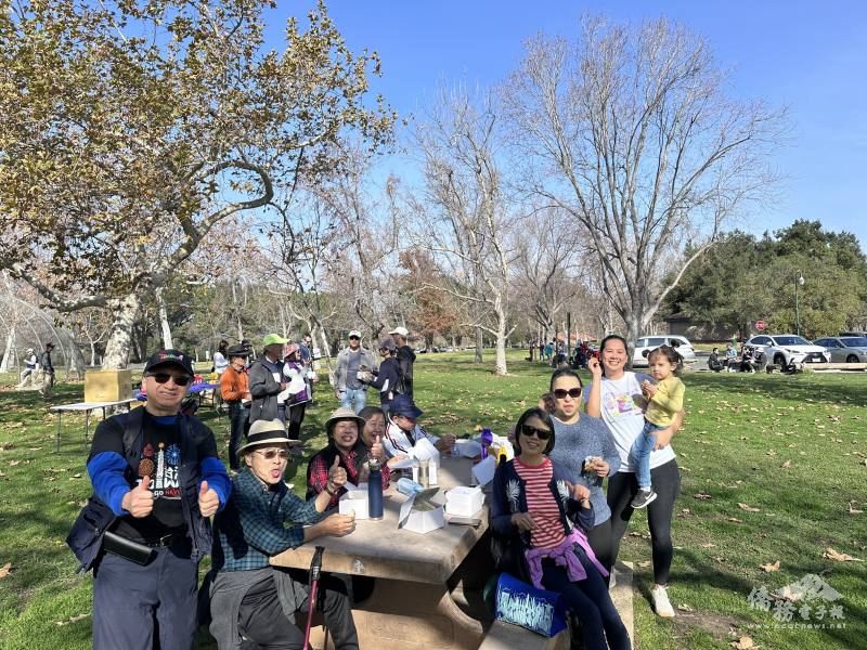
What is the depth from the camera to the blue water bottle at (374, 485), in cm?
340.4
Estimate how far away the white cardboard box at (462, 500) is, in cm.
341.0
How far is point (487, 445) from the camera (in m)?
5.45
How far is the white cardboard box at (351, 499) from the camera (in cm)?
347.5
